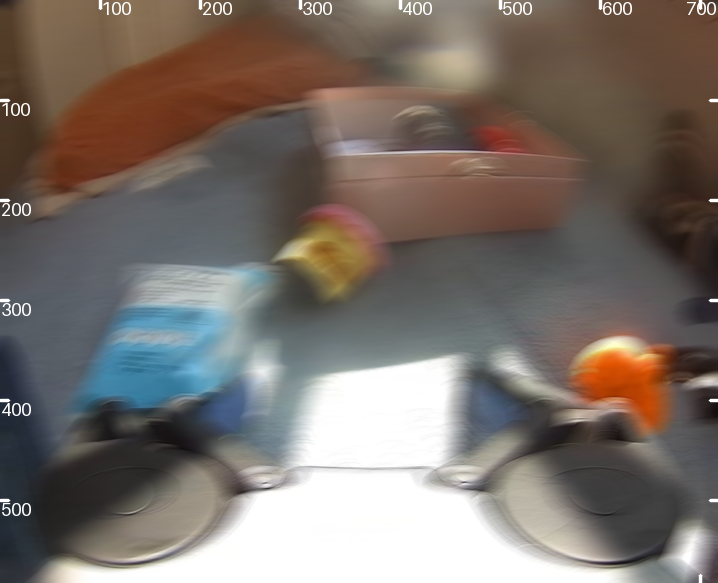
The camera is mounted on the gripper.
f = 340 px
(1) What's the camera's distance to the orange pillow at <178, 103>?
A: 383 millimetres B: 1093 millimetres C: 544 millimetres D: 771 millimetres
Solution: A
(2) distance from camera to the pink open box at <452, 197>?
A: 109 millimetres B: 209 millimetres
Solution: B
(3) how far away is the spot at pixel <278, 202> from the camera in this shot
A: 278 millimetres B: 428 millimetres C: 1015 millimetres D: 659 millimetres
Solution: A
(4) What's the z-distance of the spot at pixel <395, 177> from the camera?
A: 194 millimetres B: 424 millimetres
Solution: A
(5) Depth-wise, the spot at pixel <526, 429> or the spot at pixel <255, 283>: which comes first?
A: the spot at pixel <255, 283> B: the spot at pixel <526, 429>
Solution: B
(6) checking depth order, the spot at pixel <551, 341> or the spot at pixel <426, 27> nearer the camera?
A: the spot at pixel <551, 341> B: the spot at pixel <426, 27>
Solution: A
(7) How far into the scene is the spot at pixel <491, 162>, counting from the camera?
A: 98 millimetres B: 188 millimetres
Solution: B
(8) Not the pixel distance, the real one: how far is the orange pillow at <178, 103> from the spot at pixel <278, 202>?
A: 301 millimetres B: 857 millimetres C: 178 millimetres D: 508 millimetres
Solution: A
